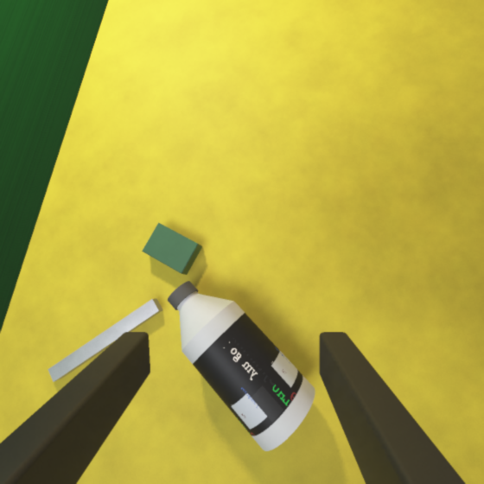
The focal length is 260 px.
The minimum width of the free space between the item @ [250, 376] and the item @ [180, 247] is 0.017m.
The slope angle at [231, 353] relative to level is 13 degrees.
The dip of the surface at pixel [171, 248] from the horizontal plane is 0 degrees.
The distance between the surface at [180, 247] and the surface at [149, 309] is 0.079m.
